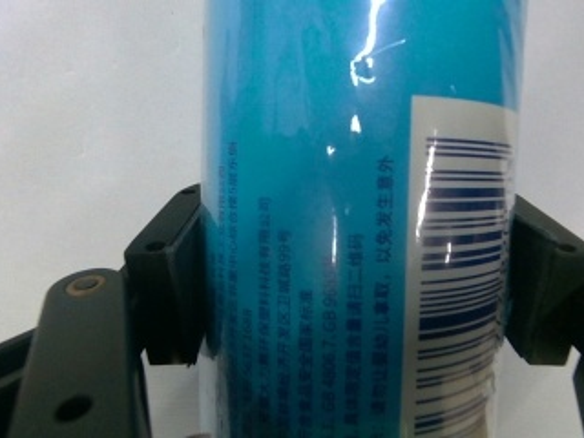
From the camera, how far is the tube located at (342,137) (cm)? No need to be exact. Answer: ~5 cm
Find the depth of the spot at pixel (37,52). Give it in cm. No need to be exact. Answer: ~11 cm
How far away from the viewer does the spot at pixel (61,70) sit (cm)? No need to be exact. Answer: ~11 cm
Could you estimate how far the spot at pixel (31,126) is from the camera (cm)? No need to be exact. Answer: ~11 cm
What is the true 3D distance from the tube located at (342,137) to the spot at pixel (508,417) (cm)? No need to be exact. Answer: ~11 cm
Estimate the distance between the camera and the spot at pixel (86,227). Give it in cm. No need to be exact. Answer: ~11 cm
